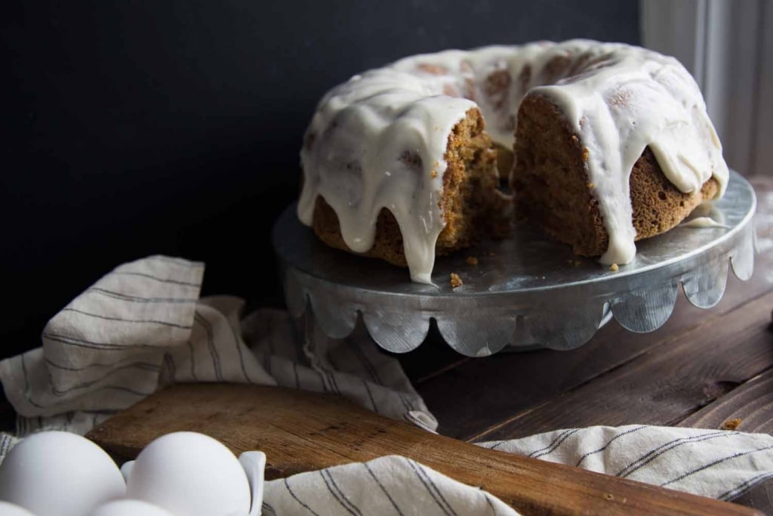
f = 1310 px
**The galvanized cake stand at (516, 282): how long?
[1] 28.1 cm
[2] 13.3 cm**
[1] 28.1 cm

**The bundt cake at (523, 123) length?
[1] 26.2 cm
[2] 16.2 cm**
[1] 26.2 cm

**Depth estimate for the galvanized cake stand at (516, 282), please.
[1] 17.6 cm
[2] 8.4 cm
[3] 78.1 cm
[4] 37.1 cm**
[3] 78.1 cm

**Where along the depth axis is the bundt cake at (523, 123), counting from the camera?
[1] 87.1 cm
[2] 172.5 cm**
[1] 87.1 cm

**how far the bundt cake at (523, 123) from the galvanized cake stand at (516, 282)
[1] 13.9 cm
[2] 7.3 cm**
[1] 13.9 cm

